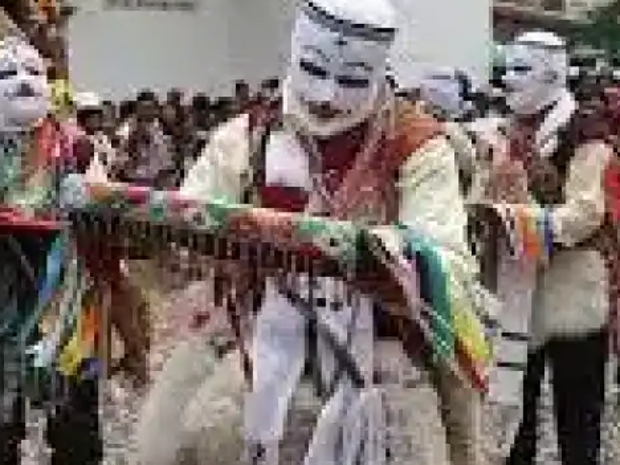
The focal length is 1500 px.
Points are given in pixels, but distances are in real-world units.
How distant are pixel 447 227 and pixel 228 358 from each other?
1.96ft

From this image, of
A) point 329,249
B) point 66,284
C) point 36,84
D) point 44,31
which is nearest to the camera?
point 329,249

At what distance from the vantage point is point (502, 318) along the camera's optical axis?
5.41 m

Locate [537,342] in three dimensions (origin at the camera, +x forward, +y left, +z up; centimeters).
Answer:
(550, -83, -40)

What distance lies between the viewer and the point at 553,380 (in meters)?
5.67

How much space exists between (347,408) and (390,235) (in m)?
0.44

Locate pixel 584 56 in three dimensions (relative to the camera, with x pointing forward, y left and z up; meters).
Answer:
(19.44, -3.55, 2.28)

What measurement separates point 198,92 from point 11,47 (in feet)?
36.5

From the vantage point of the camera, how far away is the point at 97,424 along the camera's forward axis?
16.9 feet

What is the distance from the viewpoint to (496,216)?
497 cm

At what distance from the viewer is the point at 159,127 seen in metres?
12.2

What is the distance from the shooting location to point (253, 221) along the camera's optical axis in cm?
323

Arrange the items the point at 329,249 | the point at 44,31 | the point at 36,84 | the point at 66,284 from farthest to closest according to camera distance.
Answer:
the point at 44,31 > the point at 36,84 > the point at 66,284 > the point at 329,249

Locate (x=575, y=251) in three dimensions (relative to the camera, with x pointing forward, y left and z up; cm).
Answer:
(547, -97, -7)

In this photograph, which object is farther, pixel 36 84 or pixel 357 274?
pixel 36 84

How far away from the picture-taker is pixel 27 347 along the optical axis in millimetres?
4739

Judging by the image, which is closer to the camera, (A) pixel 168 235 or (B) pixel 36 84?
(A) pixel 168 235

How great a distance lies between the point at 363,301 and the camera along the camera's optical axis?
11.0ft

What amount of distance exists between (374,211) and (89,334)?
824 millimetres

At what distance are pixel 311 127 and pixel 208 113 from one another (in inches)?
407

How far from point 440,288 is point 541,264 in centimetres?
228

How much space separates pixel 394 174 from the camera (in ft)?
11.4
